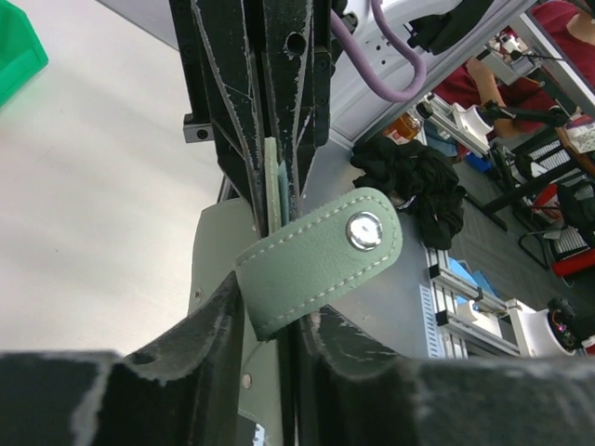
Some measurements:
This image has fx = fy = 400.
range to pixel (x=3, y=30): 19.2in
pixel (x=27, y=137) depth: 19.0in
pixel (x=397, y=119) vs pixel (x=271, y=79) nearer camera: pixel (x=271, y=79)
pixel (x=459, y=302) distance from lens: 36.2in
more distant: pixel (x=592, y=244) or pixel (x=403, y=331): pixel (x=592, y=244)
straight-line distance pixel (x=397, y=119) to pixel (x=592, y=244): 142.8in
